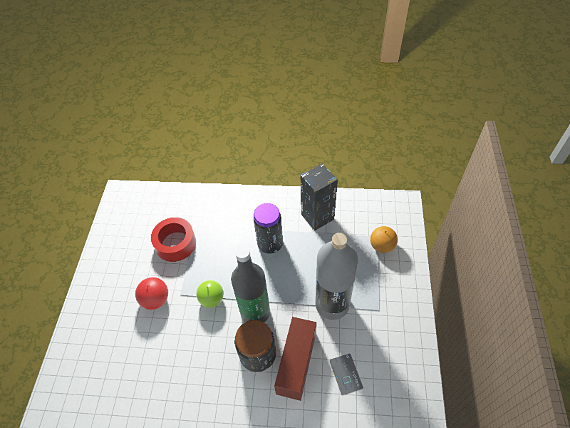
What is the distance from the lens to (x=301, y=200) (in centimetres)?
132.6

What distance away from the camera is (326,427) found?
3.482ft

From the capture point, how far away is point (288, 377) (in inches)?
41.52

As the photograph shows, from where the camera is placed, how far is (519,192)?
2251 millimetres

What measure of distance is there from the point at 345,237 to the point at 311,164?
4.762ft

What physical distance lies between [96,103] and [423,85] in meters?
1.84

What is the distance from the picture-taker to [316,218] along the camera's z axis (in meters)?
1.31

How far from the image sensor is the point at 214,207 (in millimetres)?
1415

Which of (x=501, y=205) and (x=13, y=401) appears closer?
(x=501, y=205)

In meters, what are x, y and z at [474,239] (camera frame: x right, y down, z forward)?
(0.491, 0.065, 1.245)

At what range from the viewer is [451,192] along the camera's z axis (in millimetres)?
2263

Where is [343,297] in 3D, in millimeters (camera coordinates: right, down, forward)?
(133, 190, 1099)

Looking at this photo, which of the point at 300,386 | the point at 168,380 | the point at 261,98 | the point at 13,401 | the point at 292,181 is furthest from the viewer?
the point at 261,98

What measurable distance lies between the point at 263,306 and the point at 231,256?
228 millimetres

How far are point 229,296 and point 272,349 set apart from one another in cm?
22.3

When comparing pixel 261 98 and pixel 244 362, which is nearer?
pixel 244 362

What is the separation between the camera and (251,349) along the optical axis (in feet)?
3.45
